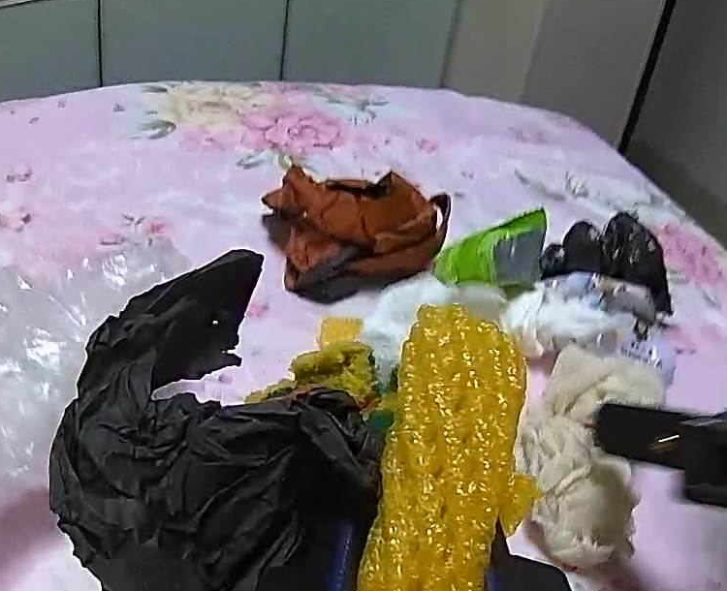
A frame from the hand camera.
Where along the depth axis is pixel [184, 241], counting from the camera? Reply in plain English. The camera is 315 millimeters from pixel [184, 241].
Say the depth of pixel [198, 438]. Reply in plain English. 113 millimeters from the camera.
what is distance of pixel [142, 107] to the camera
Reply in plain English. About 440 millimeters.
in the picture how much farther away pixel [719, 98] is than pixel [622, 512]
Reply in plain English. It's 1828 millimeters deeper.
How much is the distance from pixel [15, 87] to pixel [81, 23]? Reply in plain English. They're about 173 millimeters apart.
What's the straight distance from pixel [184, 241] over to pixel [719, 98]? Reply in plain English. Estimated: 2401 millimeters.
